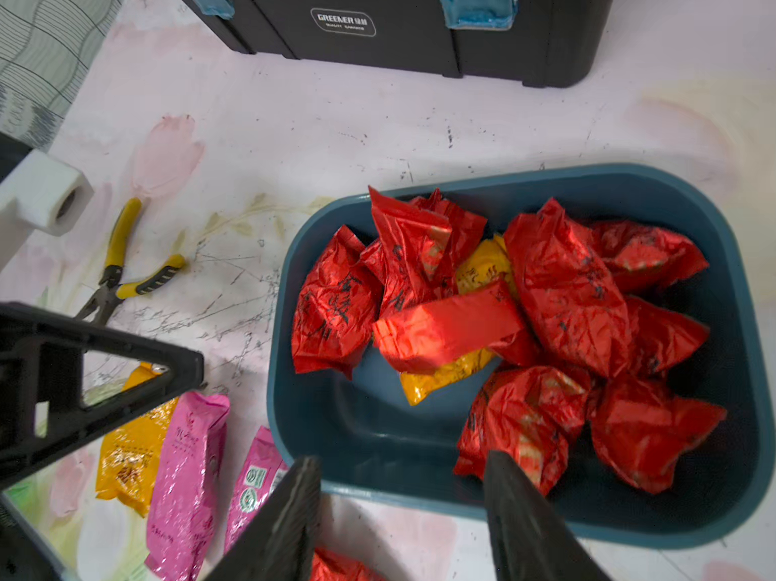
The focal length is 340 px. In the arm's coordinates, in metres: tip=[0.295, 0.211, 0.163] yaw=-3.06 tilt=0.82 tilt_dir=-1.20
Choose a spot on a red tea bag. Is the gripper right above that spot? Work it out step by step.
Red tea bag: at (334, 319)
Going straight down, the gripper lands at: (458, 433)
Error right in the image ≈ -0.080 m
Error up in the image ≈ 0.066 m
Image right, in the arm's axes = (cos(yaw), sin(yaw)) = (cos(-3.06), sin(-3.06)) = (-0.997, -0.082)
Image up, in the arm's axes = (-sin(yaw), cos(yaw)) = (0.082, -0.997)
Move = error right × image right + error up × image up = -0.080 × (-0.997, -0.082) + 0.066 × (0.082, -0.997) = (0.085, -0.059) m
New position = tip + move = (0.295, 0.211) + (0.085, -0.059) = (0.380, 0.152) m
Distance to move = √(0.085² + (-0.059)²) = 0.103 m
Lined up (within 0.02 m)? 0.103 ≥ 0.02, so no
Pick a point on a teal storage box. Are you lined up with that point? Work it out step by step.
Teal storage box: at (384, 445)
Going straight down, the gripper lands at: (458, 433)
Error right in the image ≈ -0.055 m
Error up in the image ≈ -0.012 m
Image right, in the arm's axes = (cos(yaw), sin(yaw)) = (cos(-3.06), sin(-3.06)) = (-0.997, -0.082)
Image up, in the arm's axes = (-sin(yaw), cos(yaw)) = (0.082, -0.997)
Move = error right × image right + error up × image up = -0.055 × (-0.997, -0.082) + (-0.012) × (0.082, -0.997) = (0.054, 0.016) m
New position = tip + move = (0.295, 0.211) + (0.054, 0.016) = (0.349, 0.227) m
Distance to move = √(0.054² + 0.016²) = 0.056 m
Lined up (within 0.02 m)? 0.056 ≥ 0.02, so no
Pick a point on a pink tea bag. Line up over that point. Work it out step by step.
Pink tea bag: at (183, 500)
Going straight down, the gripper lands at: (458, 433)
Error right in the image ≈ -0.201 m
Error up in the image ≈ -0.049 m
Image right, in the arm's axes = (cos(yaw), sin(yaw)) = (cos(-3.06), sin(-3.06)) = (-0.997, -0.082)
Image up, in the arm's axes = (-sin(yaw), cos(yaw)) = (0.082, -0.997)
Move = error right × image right + error up × image up = -0.201 × (-0.997, -0.082) + (-0.049) × (0.082, -0.997) = (0.196, 0.065) m
New position = tip + move = (0.295, 0.211) + (0.196, 0.065) = (0.491, 0.276) m
Distance to move = √(0.196² + 0.065²) = 0.206 m
Already lined up (within 0.02 m)? 0.206 ≥ 0.02, so no
